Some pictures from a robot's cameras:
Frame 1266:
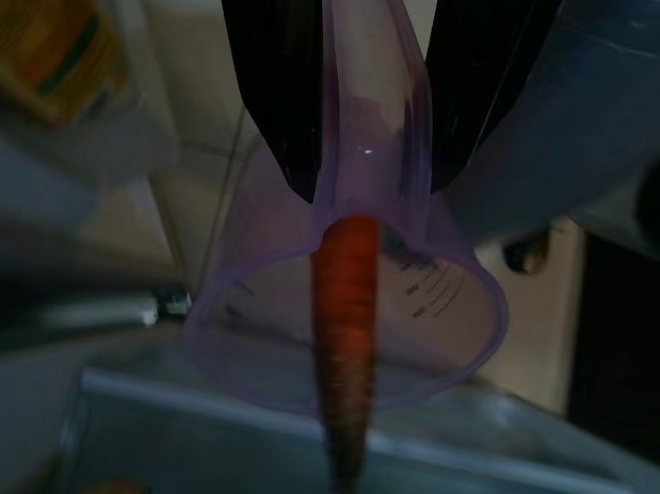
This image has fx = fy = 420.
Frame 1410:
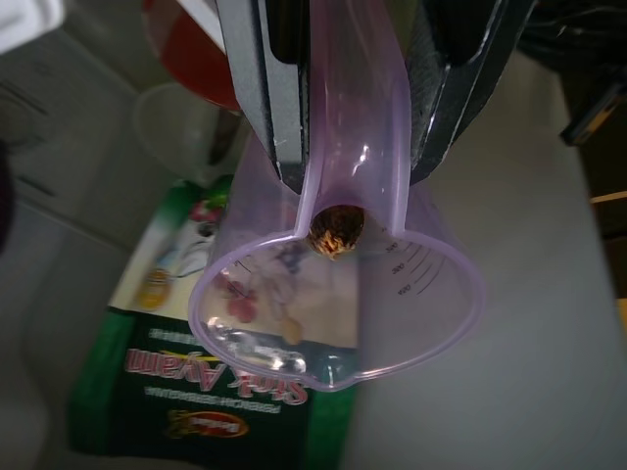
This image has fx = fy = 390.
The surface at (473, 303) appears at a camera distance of 129 mm.
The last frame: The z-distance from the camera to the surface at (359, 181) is 91 mm.
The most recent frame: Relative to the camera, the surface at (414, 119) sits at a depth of 80 mm.
